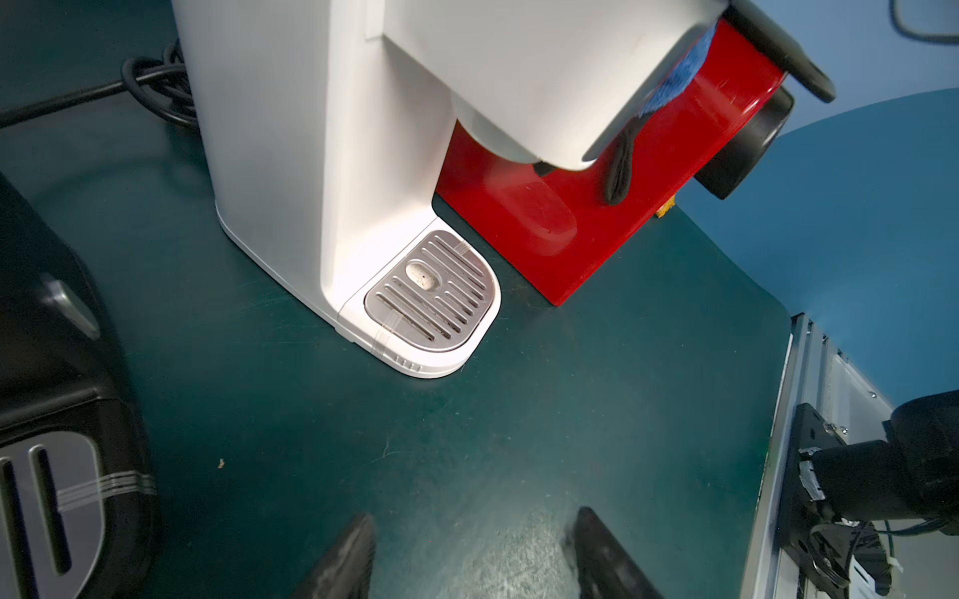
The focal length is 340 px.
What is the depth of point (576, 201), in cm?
24.1
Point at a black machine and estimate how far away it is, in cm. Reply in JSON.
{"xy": [78, 487], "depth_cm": 13.0}
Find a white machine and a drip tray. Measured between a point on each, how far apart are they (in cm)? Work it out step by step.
White machine: at (334, 88), depth ≈ 11.9 cm
Drip tray: at (431, 300), depth ≈ 22.5 cm
Gap across the image ≈ 7.2 cm
Depth gap = 22.5 − 11.9 = 10.6 cm
Total distance = √(gap across the image² + depth gap²) = √(7.2² + 10.6²) = 12.8 cm
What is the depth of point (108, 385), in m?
0.146
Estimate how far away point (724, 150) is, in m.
0.204
